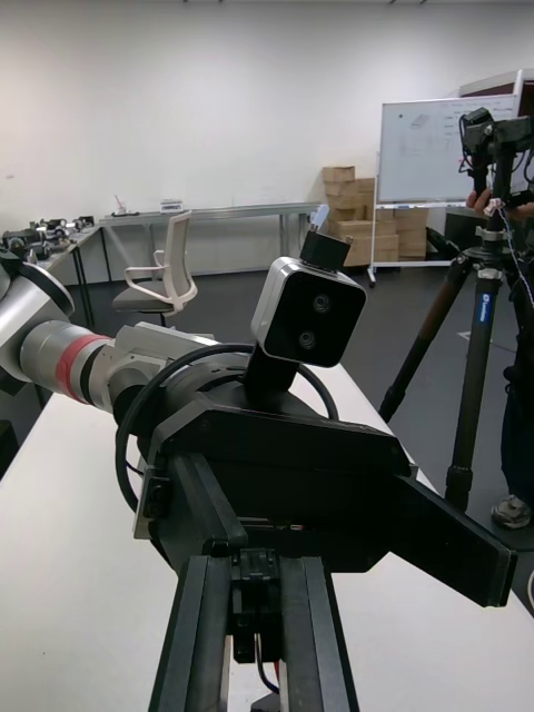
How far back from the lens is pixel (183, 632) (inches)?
roughly 3.2 inches
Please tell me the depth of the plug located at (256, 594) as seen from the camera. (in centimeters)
roughly 9.2 centimeters
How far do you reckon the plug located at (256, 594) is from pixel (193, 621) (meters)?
roughly 0.015 meters
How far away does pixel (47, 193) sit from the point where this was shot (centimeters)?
roughly 432.7 centimeters
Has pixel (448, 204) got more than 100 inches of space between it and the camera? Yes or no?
yes
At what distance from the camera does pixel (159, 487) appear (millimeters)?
roughly 159 millimeters
